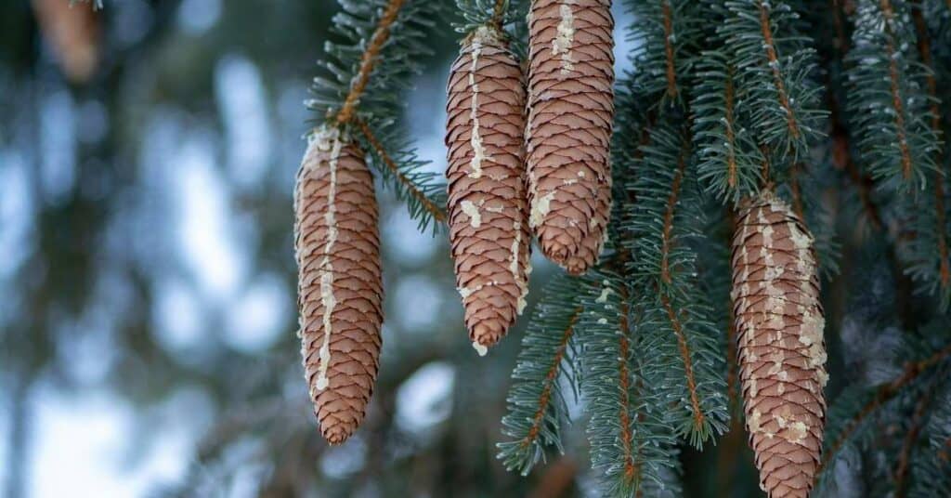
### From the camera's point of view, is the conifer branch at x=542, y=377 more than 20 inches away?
Yes.

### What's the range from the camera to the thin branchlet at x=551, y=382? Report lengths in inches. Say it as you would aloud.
Twenty-four inches.

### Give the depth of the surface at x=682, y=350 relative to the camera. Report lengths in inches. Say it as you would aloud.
Twenty-three inches.

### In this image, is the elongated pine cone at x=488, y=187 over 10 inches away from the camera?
Yes.

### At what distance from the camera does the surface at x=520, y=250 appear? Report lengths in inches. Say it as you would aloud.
Twenty-two inches.

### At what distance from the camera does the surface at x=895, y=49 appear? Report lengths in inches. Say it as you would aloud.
Twenty-four inches.

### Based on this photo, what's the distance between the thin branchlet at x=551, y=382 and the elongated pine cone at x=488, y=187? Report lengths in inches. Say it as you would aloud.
Four inches.

